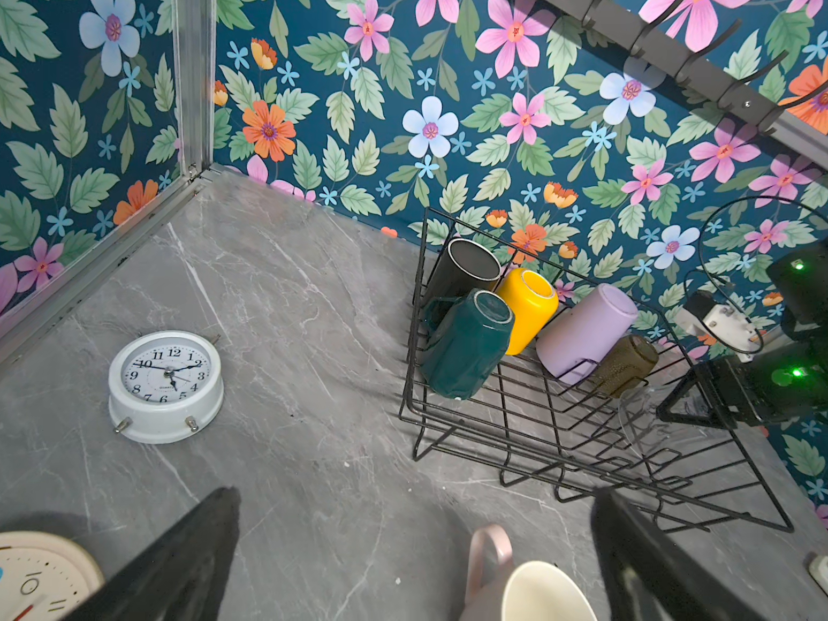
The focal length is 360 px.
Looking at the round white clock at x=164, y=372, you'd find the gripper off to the right in this shot.
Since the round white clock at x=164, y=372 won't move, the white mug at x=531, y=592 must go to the left in the image to meet it.
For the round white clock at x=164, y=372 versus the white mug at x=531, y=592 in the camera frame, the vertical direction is up.
